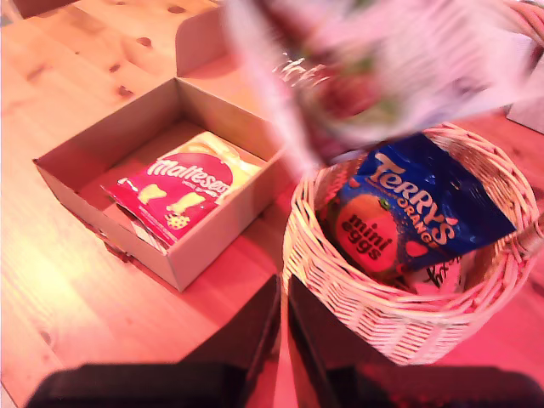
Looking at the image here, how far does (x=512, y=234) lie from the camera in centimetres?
27.6

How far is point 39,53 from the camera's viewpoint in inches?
25.49

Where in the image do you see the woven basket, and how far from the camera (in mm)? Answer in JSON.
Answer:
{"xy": [373, 323], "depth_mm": 264}

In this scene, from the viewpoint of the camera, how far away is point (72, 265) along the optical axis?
15.25 inches

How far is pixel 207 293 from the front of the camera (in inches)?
14.57

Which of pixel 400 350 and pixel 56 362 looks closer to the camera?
pixel 400 350

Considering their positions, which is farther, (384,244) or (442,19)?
(384,244)

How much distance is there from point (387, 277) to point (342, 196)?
78 mm

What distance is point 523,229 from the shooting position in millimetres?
270

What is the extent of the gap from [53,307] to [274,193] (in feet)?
0.80

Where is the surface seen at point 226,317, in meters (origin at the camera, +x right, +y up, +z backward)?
(-0.047, -0.103, -0.357)

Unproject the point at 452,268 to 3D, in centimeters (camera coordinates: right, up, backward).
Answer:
(15.6, -5.5, -34.5)

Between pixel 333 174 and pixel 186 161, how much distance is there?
0.20 metres

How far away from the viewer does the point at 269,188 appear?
419 millimetres

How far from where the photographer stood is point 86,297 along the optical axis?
0.37 meters

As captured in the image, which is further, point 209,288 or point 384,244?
point 209,288

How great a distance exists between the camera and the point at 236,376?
0.06 metres

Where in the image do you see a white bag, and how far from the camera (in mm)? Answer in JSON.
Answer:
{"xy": [437, 275], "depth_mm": 336}

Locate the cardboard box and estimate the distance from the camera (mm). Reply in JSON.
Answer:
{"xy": [102, 141], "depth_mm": 449}

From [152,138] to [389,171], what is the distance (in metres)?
0.35
